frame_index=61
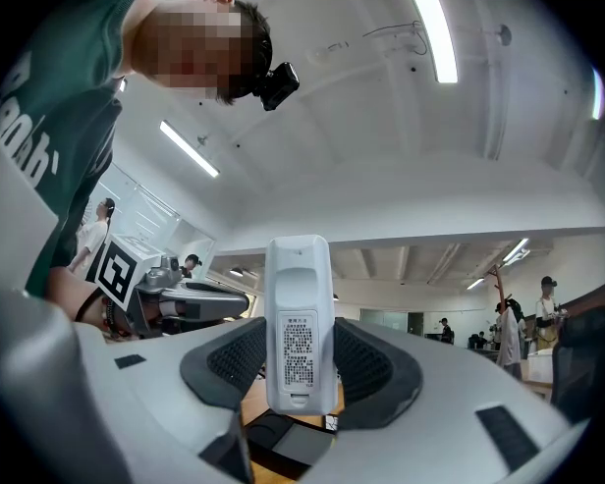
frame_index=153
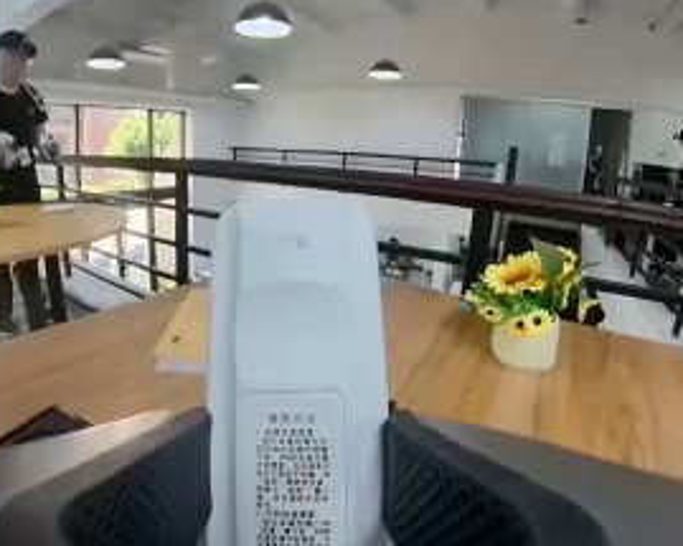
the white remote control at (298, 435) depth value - 0.09 m.
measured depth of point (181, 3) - 4.06 m.
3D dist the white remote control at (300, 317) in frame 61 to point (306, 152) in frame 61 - 2.90 m.
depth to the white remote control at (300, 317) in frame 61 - 0.09 m.
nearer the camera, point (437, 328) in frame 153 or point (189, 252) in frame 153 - Point (437, 328) in frame 153.
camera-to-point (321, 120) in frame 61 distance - 1.93 m.
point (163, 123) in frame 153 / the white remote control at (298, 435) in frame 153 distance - 7.29 m.
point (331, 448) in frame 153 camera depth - 0.10 m.
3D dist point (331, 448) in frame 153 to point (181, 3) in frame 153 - 5.76 m.
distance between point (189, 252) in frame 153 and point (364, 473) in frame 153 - 1.77 m.
